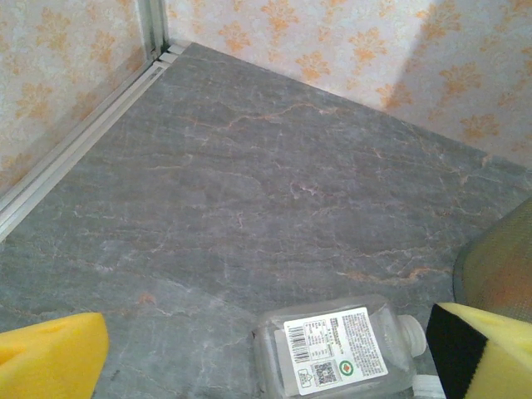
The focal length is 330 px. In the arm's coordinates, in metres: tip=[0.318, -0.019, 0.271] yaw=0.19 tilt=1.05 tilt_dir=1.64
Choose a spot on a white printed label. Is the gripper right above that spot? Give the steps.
White printed label: at (335, 352)
Where the gripper would land: (216, 386)
Error right in the picture ≈ 0.101 m
Error up in the picture ≈ 0.024 m
Picture right, in the arm's axes = (cos(yaw), sin(yaw)) = (cos(0.19), sin(0.19)) = (0.982, 0.189)
Picture up, in the arm's axes = (-sin(yaw), cos(yaw)) = (-0.189, 0.982)
Move = error right * picture right + error up * picture up = 0.101 * (0.982, 0.189) + 0.024 * (-0.189, 0.982) = (0.095, 0.043) m
New position = tip + move = (0.318, -0.019) + (0.095, 0.043) = (0.413, 0.024) m
Length of the move = sqrt(0.095^2 + 0.043^2) = 0.104 m
Lined up (within 0.02 m)? 0.104 >= 0.02, so no
